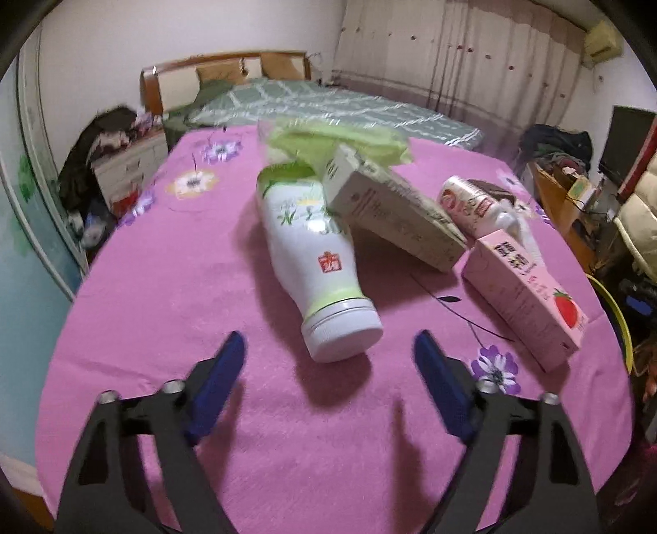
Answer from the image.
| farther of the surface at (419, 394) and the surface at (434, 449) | the surface at (419, 394) |
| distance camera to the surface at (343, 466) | 3.8 in |
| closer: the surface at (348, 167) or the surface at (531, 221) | the surface at (348, 167) |
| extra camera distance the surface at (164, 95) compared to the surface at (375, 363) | 47.4 in |
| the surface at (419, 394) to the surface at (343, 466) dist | 2.3 in |
